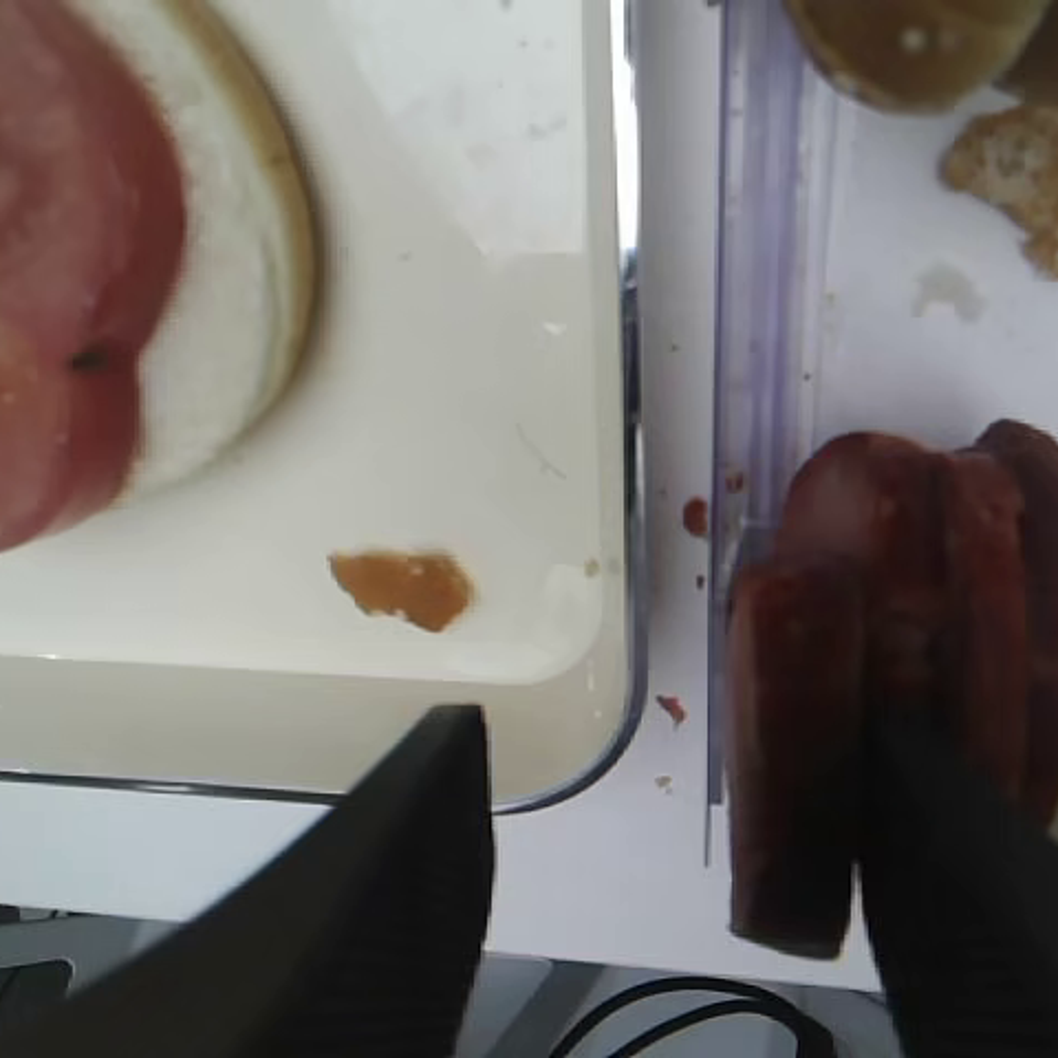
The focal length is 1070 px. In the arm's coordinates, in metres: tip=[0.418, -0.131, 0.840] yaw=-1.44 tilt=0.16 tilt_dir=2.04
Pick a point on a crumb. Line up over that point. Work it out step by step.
Crumb: pixel (1028, 159)
Where the gripper would land: (740, 511)
Offset right in the picture: about 0.040 m
Offset up in the picture: about 0.058 m
Picture right, in the arm's axes = (cos(yaw), sin(yaw)) = (cos(-1.44), sin(-1.44)) = (0.130, -0.991)
Picture up, in the arm's axes = (-sin(yaw), cos(yaw)) = (0.991, 0.130)
Move = offset right * picture right + offset up * picture up = 0.040 * (0.130, -0.991) + 0.058 * (0.991, 0.130) = (0.063, -0.032) m
Goal = tip + move = (0.418, -0.131) + (0.063, -0.032) = (0.481, -0.163) m
Distance to move = sqrt(0.063^2 + (-0.032)^2) = 0.071 m
Lined up before the move (within 0.02 m)? 0.071 >= 0.02, so no
